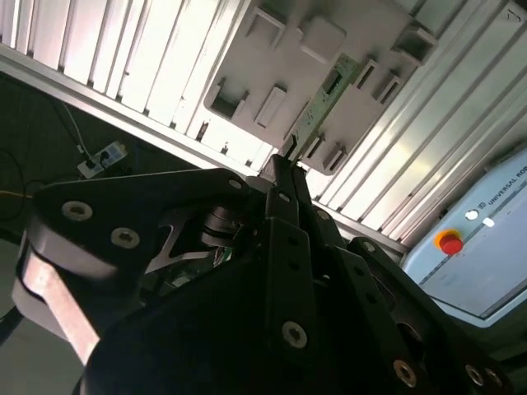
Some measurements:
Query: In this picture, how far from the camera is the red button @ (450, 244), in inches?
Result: Depth: 18.1 in.
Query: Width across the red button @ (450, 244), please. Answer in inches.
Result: Approximately 1.1 in.
